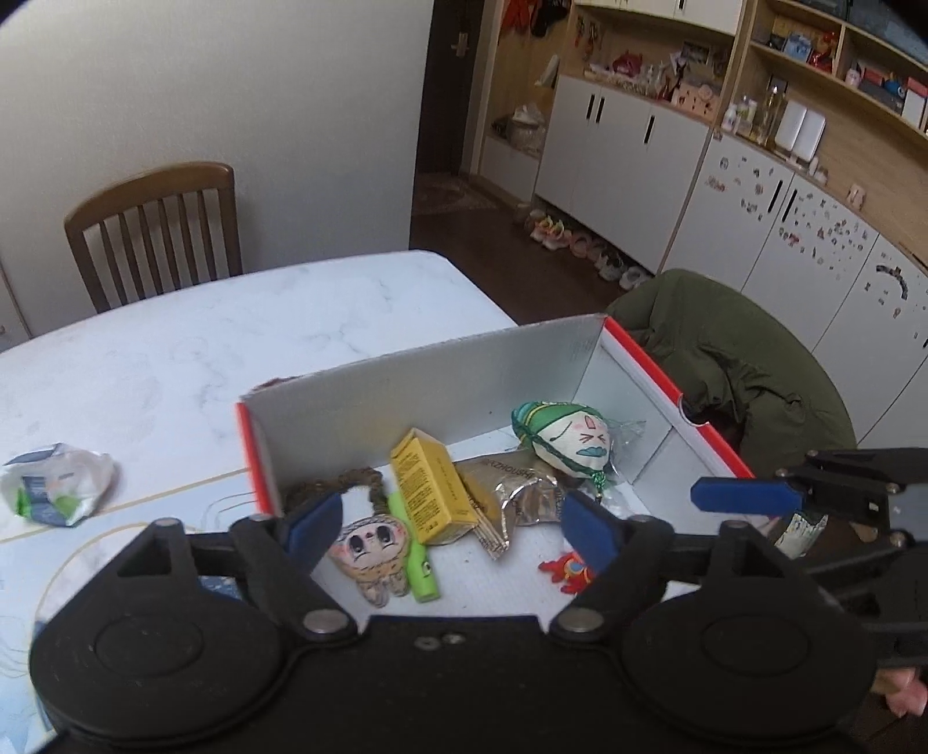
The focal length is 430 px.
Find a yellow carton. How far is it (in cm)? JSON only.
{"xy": [439, 508], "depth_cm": 27.4}
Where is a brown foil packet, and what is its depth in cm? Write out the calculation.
Position in the image: (514, 490)
Edge pixels: (476, 511), (563, 485)
Span in the image = sqrt((563 - 476)^2 + (511 - 485)^2) = 91 px
Physical span: about 6.2 cm
Distance = focal length * physical span / span in the image = 430 * 6.2 / 91 = 29.3 cm
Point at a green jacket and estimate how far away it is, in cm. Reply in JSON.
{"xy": [732, 359], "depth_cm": 58.5}
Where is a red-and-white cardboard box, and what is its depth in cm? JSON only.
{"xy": [320, 425], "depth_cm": 27.2}
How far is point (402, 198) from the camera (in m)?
1.24
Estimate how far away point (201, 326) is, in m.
0.42
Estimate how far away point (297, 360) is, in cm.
40.4
